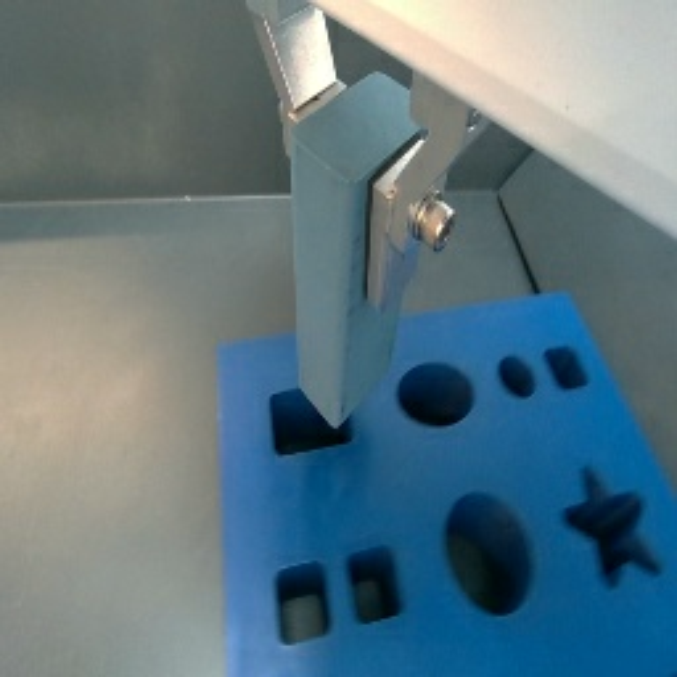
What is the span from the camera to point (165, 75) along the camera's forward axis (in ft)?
1.03

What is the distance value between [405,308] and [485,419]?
0.12 m

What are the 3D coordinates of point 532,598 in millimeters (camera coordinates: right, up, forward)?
(91, -89, 185)

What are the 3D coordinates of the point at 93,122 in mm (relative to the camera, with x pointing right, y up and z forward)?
(-190, 130, 328)

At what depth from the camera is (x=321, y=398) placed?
0.18 metres

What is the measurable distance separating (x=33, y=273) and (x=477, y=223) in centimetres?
37.3

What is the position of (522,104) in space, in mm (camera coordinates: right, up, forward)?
(32, 29, 68)

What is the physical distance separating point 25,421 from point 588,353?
356 mm

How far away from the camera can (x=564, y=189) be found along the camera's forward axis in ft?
1.09

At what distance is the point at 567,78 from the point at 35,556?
285 millimetres

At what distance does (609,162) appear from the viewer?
0.206ft

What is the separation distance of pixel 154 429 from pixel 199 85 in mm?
201

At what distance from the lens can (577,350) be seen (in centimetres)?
25.2

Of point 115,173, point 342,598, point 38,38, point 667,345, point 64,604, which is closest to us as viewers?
point 342,598

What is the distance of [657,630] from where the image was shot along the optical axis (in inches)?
7.19

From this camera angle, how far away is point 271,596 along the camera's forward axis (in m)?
0.18

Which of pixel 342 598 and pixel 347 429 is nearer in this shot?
pixel 342 598

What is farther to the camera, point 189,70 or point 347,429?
point 189,70

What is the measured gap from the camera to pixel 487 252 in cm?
36.0

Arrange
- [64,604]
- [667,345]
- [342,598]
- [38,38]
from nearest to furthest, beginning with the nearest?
[342,598] → [64,604] → [667,345] → [38,38]

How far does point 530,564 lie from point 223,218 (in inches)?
11.69

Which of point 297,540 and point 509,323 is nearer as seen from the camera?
point 297,540

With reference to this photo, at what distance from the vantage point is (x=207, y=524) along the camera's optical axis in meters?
0.24
